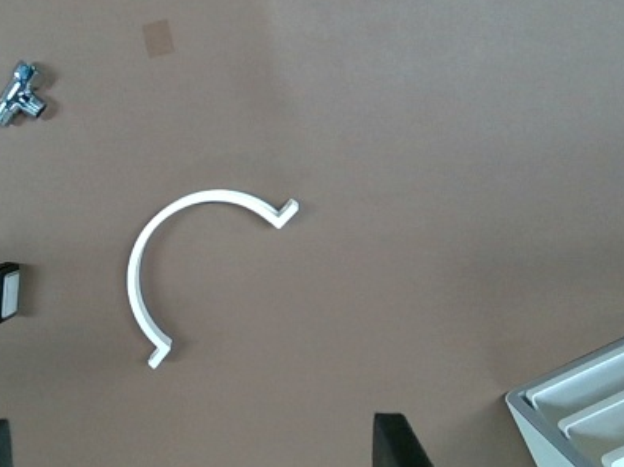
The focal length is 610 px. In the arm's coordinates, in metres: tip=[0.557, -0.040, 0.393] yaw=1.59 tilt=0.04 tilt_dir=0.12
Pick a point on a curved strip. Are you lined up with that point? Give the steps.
Curved strip: pixel (206, 198)
Where the gripper would land: (221, 211)
Offset right in the picture ≈ -0.013 m
Offset up in the picture ≈ 0.014 m
Picture right, in the arm's axes = (cos(yaw), sin(yaw)) = (cos(1.59), sin(1.59)) = (-0.019, 1.000)
Picture up, in the arm's axes = (-sin(yaw), cos(yaw)) = (-1.000, -0.019)
Move = offset right × picture right + offset up × picture up = -0.013 × (-0.019, 1.000) + 0.014 × (-1.000, -0.019) = (-0.014, -0.013) m
Target = tip + move = (0.557, -0.040) + (-0.014, -0.013) = (0.543, -0.053) m
Length of the move = √((-0.014)² + (-0.013)²) = 0.019 m
Lined up (within 0.02 m)? 0.019 < 0.02, so yes
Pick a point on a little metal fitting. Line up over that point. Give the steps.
Little metal fitting: pixel (19, 92)
Where the gripper would land: (221, 211)
Offset right in the picture ≈ -0.173 m
Offset up in the picture ≈ 0.111 m
Picture right, in the arm's axes = (cos(yaw), sin(yaw)) = (cos(1.59), sin(1.59)) = (-0.019, 1.000)
Picture up, in the arm's axes = (-sin(yaw), cos(yaw)) = (-1.000, -0.019)
Move = offset right × picture right + offset up × picture up = -0.173 × (-0.019, 1.000) + 0.111 × (-1.000, -0.019) = (-0.108, -0.175) m
Target = tip + move = (0.557, -0.040) + (-0.108, -0.175) = (0.449, -0.215) m
Length of the move = √((-0.108)² + (-0.175)²) = 0.206 m
Already lined up (within 0.02 m)? 0.206 ≥ 0.02, so no
